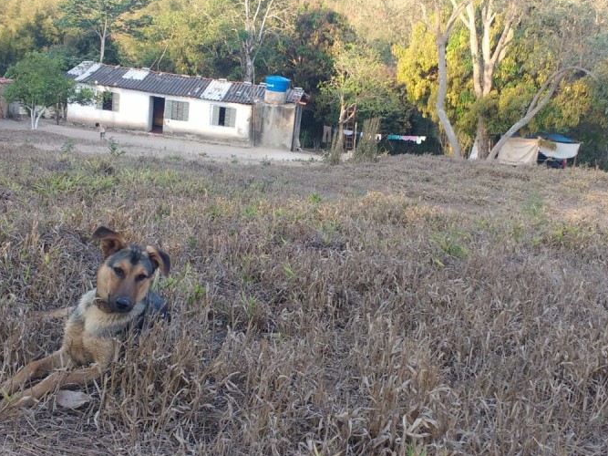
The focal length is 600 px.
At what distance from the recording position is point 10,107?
31.8 meters

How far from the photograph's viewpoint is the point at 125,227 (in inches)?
215

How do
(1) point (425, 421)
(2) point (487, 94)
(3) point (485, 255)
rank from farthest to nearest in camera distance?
1. (2) point (487, 94)
2. (3) point (485, 255)
3. (1) point (425, 421)

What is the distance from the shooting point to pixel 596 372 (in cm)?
353

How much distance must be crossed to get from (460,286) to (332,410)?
2.30m

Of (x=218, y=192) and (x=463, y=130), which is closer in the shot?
(x=218, y=192)

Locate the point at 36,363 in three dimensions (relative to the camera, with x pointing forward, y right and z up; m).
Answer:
(2.94, -1.31, -0.66)

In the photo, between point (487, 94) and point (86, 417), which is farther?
point (487, 94)

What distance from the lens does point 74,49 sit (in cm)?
3616

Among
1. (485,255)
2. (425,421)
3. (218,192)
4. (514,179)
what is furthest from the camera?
(514,179)

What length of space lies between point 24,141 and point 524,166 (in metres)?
15.0

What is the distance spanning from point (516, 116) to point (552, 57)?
120 inches

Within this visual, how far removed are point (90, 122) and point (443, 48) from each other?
18555mm

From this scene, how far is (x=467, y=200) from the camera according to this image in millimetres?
11652

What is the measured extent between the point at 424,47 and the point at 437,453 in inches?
1010

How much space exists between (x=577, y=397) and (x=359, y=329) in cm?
135

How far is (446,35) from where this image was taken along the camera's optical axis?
22609 millimetres

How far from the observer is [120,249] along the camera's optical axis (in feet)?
10.8

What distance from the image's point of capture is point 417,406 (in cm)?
276

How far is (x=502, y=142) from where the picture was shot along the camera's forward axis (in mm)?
23901

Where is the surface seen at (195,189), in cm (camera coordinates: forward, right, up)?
(851, -153, 55)

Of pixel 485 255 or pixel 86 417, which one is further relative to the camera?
pixel 485 255

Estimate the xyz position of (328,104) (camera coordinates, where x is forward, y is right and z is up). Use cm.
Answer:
(3326, 136, 681)
